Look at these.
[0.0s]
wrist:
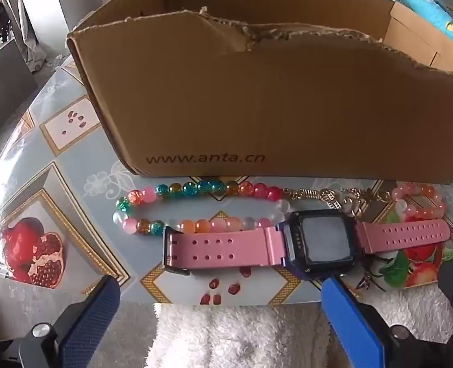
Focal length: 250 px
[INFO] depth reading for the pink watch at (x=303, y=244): 13.6 cm
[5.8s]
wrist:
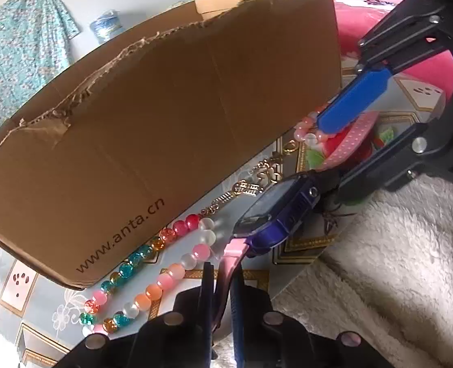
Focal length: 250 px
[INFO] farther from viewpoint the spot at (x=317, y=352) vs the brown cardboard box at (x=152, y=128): The brown cardboard box at (x=152, y=128)
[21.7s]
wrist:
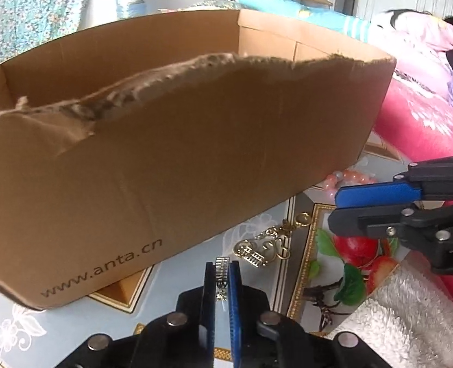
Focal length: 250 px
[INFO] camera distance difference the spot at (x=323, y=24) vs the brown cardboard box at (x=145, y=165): 52.9 cm
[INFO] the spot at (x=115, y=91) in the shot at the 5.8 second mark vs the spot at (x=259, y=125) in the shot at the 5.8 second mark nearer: The spot at (x=115, y=91) in the shot at the 5.8 second mark
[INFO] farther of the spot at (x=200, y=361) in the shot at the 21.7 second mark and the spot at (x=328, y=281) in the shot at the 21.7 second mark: The spot at (x=328, y=281) in the shot at the 21.7 second mark
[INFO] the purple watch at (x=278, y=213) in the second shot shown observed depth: 10.8 cm
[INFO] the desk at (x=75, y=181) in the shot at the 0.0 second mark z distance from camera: 17.8 cm
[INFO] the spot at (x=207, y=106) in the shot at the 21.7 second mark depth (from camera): 9.0 cm
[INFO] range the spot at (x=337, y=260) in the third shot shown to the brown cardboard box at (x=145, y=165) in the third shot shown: 13.5 cm
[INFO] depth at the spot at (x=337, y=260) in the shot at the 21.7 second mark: 15.1 cm
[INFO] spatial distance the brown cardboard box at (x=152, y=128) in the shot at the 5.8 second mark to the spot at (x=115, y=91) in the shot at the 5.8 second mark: 3.0 cm
